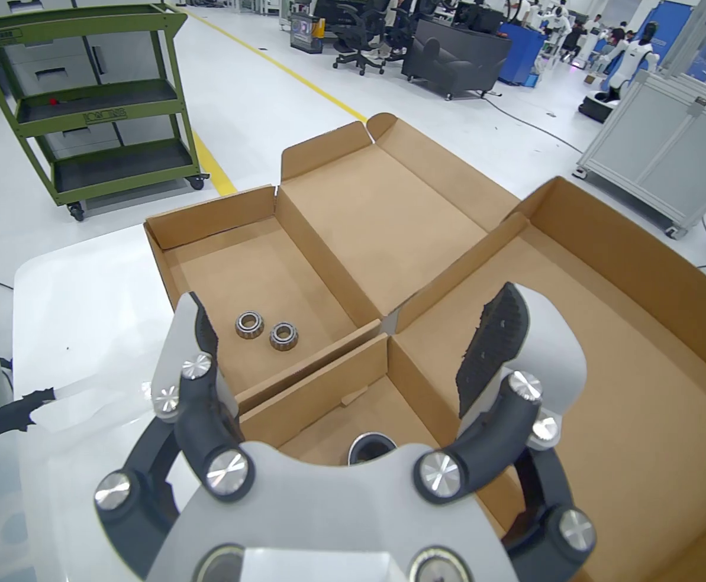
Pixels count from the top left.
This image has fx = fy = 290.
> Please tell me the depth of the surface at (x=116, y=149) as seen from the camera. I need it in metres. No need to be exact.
1.34m
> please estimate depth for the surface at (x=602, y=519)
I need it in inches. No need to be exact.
9in
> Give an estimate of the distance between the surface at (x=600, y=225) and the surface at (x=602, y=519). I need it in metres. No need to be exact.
0.25m
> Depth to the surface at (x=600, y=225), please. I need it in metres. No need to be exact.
0.25m
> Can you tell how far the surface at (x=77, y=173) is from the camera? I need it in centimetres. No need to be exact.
120cm
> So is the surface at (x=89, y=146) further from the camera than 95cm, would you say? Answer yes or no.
yes
